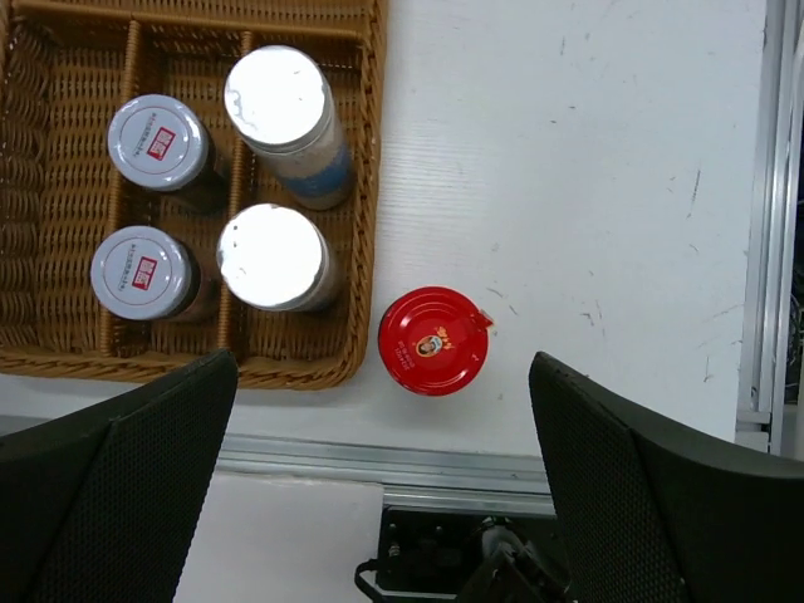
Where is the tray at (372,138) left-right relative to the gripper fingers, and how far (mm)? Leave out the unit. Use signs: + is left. 18
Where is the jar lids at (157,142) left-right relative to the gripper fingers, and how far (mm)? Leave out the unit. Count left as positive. 155
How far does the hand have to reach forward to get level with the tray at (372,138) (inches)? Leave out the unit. 10
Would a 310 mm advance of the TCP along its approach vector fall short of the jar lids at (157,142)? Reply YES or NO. NO
